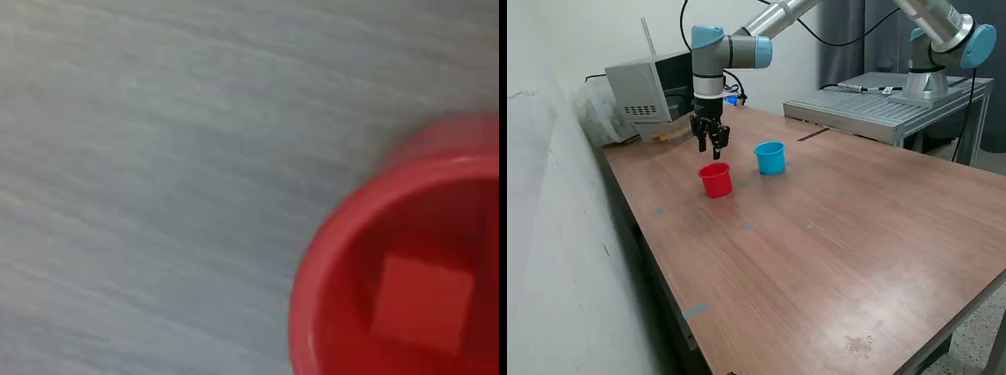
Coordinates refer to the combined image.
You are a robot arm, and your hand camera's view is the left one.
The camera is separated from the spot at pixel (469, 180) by 10 in.
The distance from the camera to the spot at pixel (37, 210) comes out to 12 in.
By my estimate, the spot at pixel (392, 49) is 10 in from the camera.
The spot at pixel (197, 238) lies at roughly 11 in from the camera.
